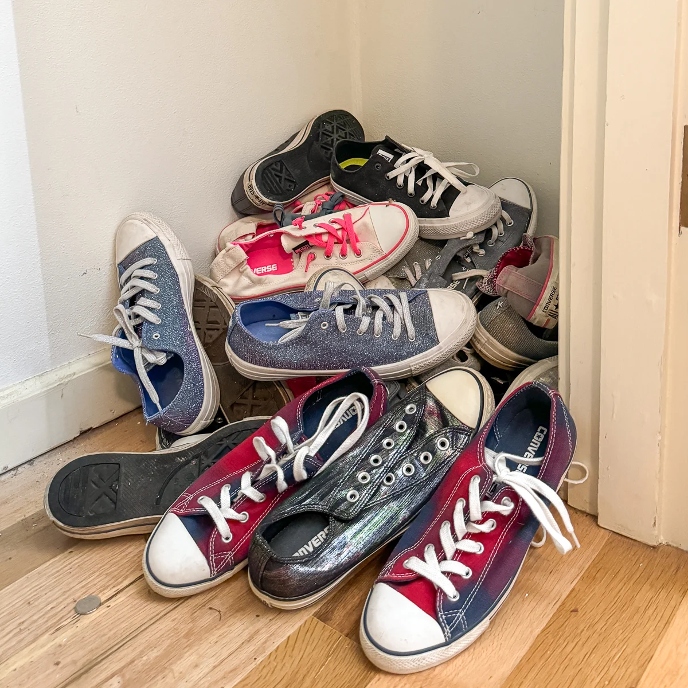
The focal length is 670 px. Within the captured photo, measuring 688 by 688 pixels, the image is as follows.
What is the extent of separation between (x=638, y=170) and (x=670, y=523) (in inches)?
17.3

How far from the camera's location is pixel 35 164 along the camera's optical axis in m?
1.05

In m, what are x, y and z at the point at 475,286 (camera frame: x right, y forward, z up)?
(0.23, 1.20, 0.10)

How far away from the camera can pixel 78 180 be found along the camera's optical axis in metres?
1.11

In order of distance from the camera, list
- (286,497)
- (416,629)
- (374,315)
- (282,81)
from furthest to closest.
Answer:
(282,81) → (374,315) → (286,497) → (416,629)

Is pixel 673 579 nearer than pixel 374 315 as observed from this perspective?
Yes

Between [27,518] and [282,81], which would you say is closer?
[27,518]

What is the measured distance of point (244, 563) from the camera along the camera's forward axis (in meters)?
0.86

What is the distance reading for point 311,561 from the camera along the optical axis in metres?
0.78

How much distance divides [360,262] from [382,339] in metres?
0.24

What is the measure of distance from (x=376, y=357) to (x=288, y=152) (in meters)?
0.54

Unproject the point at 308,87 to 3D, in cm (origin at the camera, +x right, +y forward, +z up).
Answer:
(-8, 141, 54)

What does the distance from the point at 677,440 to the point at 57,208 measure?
3.18ft

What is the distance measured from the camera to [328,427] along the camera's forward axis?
0.88m

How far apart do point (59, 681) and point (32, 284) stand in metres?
0.62

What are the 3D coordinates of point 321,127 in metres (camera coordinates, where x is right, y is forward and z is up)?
(-0.05, 1.38, 0.44)

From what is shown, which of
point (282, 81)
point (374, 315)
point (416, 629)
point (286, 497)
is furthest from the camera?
point (282, 81)

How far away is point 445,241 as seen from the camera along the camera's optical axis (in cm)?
125

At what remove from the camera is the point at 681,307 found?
0.75 meters

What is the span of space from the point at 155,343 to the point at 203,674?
1.74ft

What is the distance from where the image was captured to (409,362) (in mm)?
1021

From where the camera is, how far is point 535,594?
0.80 metres

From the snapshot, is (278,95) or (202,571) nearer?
(202,571)
